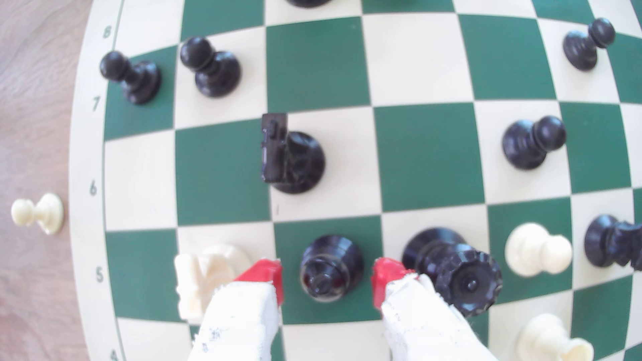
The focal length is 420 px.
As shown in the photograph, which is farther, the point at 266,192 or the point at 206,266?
the point at 266,192

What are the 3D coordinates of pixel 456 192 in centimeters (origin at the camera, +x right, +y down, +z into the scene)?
(4.1, 0.1, 13.8)

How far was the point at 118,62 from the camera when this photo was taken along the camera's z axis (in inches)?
4.83

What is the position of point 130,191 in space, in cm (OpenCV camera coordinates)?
(-8.2, 0.1, 14.6)

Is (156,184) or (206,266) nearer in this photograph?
(206,266)

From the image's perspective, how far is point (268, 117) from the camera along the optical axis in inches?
4.17

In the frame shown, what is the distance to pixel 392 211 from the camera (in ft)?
0.456

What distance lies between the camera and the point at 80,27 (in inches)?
6.16

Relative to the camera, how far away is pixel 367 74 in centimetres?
14.3

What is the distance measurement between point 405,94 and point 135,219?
0.371 ft

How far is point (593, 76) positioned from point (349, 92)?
0.107 m

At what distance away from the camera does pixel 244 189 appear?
0.143 meters

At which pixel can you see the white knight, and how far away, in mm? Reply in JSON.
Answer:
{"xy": [204, 278], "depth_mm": 112}

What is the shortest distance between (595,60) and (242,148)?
14.7cm

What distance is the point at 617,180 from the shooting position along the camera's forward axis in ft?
0.438

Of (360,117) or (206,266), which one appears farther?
(360,117)

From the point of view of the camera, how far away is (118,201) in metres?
0.146

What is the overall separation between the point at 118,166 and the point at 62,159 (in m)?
0.040
